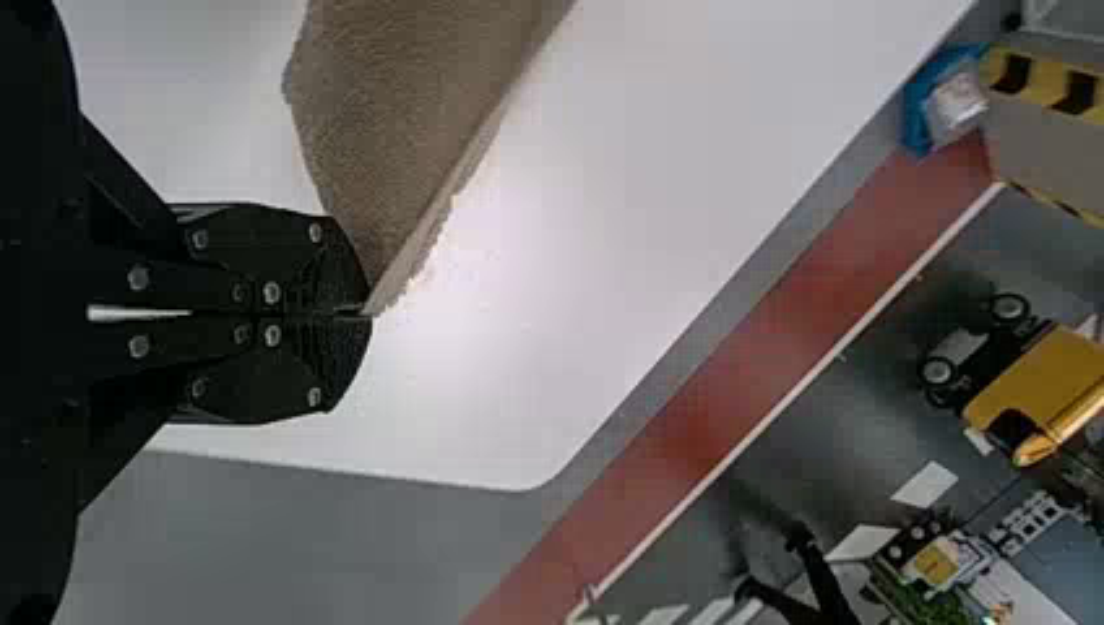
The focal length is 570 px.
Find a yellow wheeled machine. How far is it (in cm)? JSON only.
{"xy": [1014, 371], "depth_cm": 320.5}
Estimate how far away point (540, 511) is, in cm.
224.8
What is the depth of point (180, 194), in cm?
25.6
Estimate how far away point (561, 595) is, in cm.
293.2
